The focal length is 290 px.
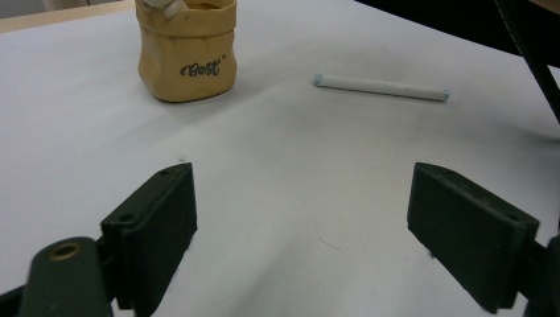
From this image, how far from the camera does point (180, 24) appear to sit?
0.206 meters

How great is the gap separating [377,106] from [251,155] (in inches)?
5.87

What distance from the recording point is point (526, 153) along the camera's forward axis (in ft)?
0.867

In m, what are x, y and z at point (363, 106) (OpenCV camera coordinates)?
(0.084, -0.053, 0.287)

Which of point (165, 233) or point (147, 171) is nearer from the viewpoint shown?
point (165, 233)

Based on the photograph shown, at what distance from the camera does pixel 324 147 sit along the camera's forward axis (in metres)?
0.235

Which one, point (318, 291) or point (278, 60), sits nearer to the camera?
point (318, 291)

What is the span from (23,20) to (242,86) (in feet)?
1.053

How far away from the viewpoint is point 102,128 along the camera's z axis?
218 millimetres

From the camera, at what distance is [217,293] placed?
14.4cm

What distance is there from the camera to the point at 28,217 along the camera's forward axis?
0.525ft

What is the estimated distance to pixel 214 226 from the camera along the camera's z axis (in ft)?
0.561

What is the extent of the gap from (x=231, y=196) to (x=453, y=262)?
134mm

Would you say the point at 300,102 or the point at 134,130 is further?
the point at 300,102

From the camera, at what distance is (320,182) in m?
0.207

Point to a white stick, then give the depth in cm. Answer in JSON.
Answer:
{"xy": [382, 87], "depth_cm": 30.0}

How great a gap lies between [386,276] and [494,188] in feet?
0.442

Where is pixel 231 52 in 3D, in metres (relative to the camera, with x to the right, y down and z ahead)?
(-0.042, -0.093, 0.248)
